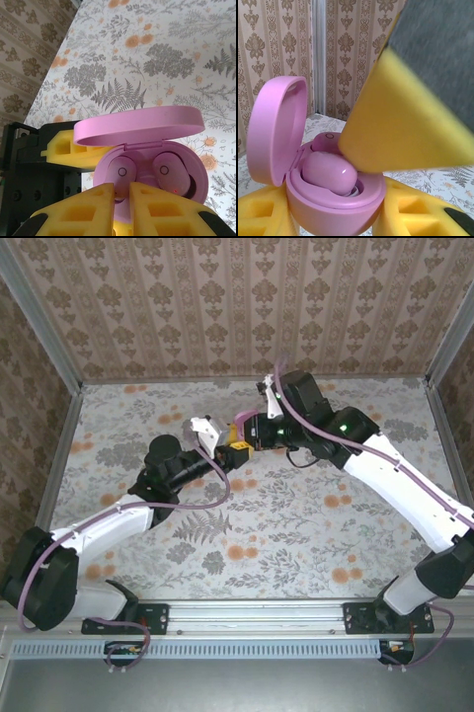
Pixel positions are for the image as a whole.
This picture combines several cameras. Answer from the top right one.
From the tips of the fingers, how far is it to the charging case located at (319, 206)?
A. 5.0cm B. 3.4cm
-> B
